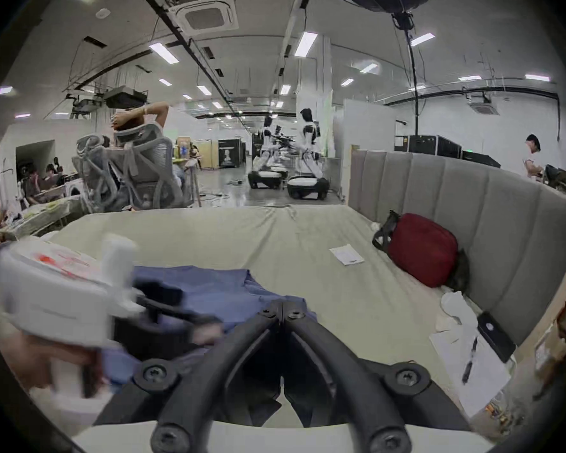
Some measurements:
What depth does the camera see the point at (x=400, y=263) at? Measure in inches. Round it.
Approximately 19 inches.
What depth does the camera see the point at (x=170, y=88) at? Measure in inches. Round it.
Approximately 193 inches.
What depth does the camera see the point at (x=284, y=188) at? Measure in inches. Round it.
Approximately 149 inches.
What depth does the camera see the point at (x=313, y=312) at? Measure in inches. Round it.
Approximately 14 inches.
